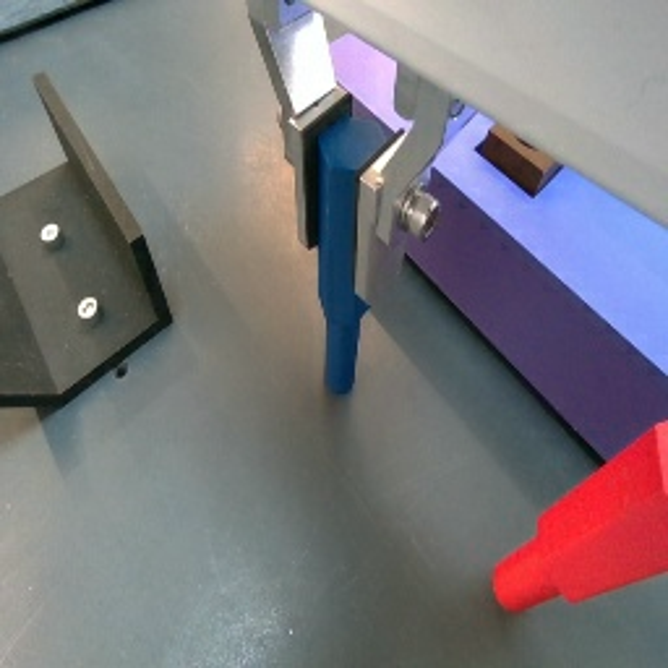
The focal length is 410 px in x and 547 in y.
The surface at (53, 275) and the surface at (43, 489): which of them is farther from the lens? Reply in plain English.
The surface at (53, 275), by depth.
Checking: how far is the grey floor at (236, 523) from my camera right now? Round it. Reply in plain English.
Around 17 centimetres.
The surface at (520, 178) is how far from the camera? Round it. Reply in plain English.
That's 18 centimetres.
Camera-to-surface at (61, 413) range? Round it. Reply in plain English.
I'd say 19 centimetres.
The surface at (533, 191): more than 10 centimetres from the lens or not?
yes
